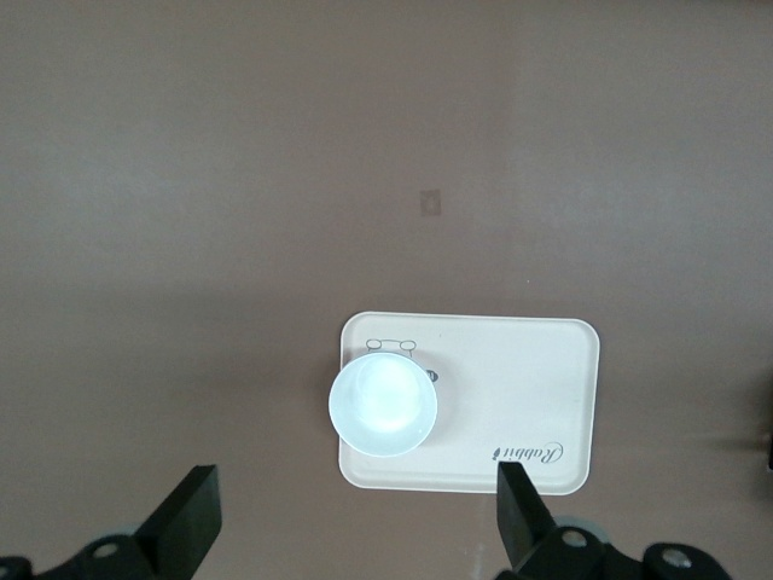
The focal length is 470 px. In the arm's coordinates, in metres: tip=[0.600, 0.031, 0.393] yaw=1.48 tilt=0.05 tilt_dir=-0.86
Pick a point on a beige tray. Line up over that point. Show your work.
Beige tray: pixel (545, 361)
Spot straight below the gripper: (393, 306)
Offset right in the picture ≈ 0.181 m
Offset up in the picture ≈ -0.070 m
Picture right, in the arm's axes = (cos(yaw), sin(yaw)) = (cos(1.48), sin(1.48)) = (0.091, 0.996)
Picture up, in the arm's axes = (-sin(yaw), cos(yaw)) = (-0.996, 0.091)
Move = offset right × picture right + offset up × picture up = 0.181 × (0.091, 0.996) + (-0.070) × (-0.996, 0.091) = (0.086, 0.174) m
Target = tip + move = (0.600, 0.031) + (0.086, 0.174) = (0.686, 0.205) m
Distance to move = √(0.086² + 0.174²) = 0.194 m
Lined up already (within 0.02 m)? 0.194 ≥ 0.02, so no
